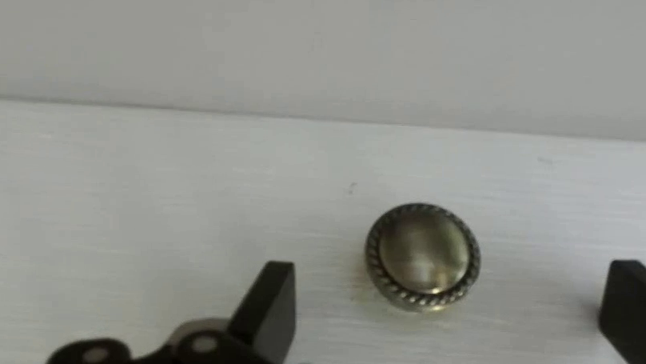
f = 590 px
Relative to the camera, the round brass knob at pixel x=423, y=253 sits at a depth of 17.3 cm.
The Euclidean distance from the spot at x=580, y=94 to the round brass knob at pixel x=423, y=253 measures 10.7 cm.
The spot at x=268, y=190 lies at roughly 20.5 cm from the camera.
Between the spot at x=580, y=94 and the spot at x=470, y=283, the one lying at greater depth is the spot at x=580, y=94.
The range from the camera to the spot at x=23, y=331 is 17.5 cm.
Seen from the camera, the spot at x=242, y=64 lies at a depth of 22.9 cm.
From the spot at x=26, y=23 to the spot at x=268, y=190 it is 12.0 cm.
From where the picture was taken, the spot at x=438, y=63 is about 23.5 cm away.
